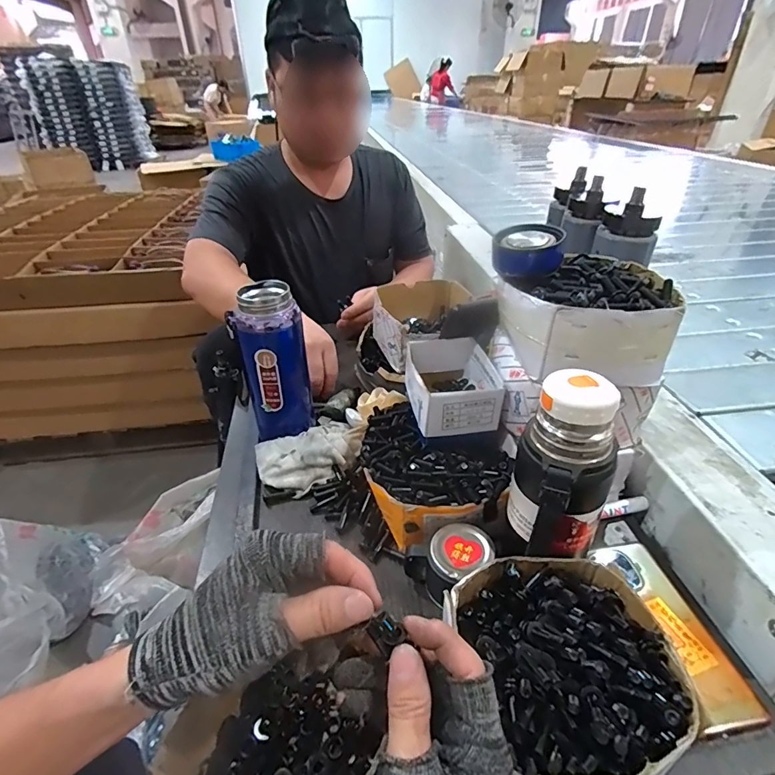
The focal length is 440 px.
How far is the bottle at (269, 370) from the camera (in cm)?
56.5
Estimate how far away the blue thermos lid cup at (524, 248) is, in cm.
45.3
